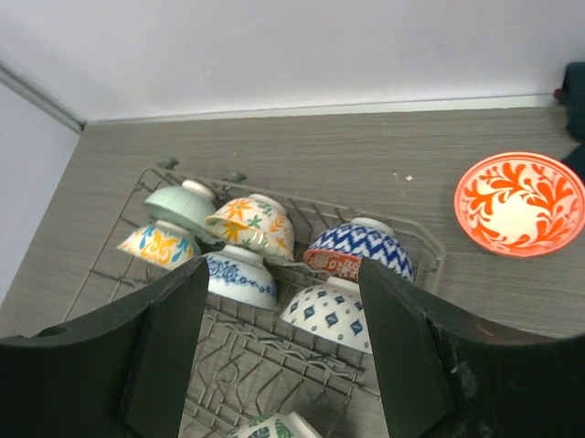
If you want to line up with the orange-red bowl at pixel (518,200), is it a left or a right move? Tell me briefly.
My answer: right.
If you want to line up with the blue floral bowl at pixel (240,278), is it a left or a right move? Tell me briefly.
My answer: left.
Is the blue floral bowl at pixel (240,278) still farther away than 30 cm along the line the tool tip is pointing? Write 1 for yes and 0 for no.
0
Going 36 cm along the direction the fingers point: short of the orange-red bowl at pixel (518,200) still? Write 1 for yes and 0 for no.
0
